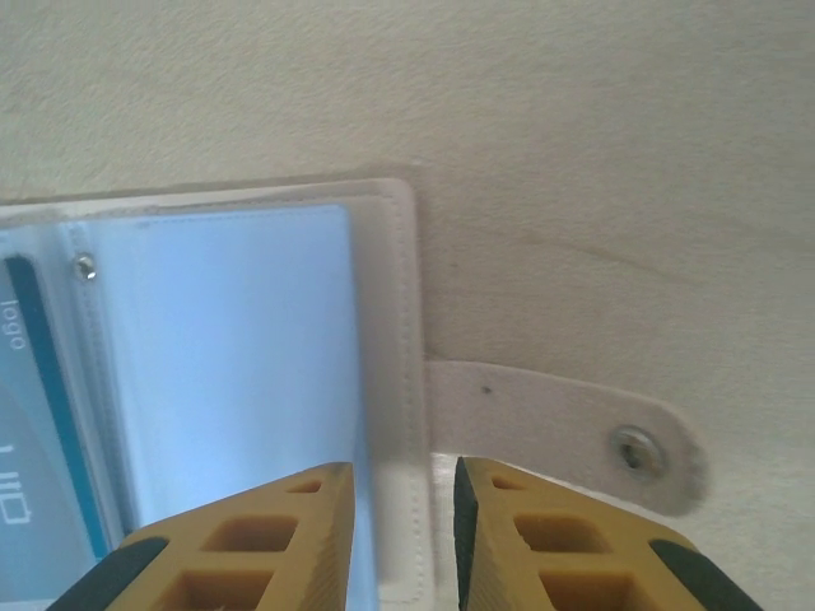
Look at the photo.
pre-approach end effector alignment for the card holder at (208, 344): left by 46 mm, then up by 12 mm
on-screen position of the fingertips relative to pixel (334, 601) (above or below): above
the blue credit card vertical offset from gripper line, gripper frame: down by 37 mm
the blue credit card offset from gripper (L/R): left by 90 mm
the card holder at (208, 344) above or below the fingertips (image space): above
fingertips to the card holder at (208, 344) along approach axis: 29 mm
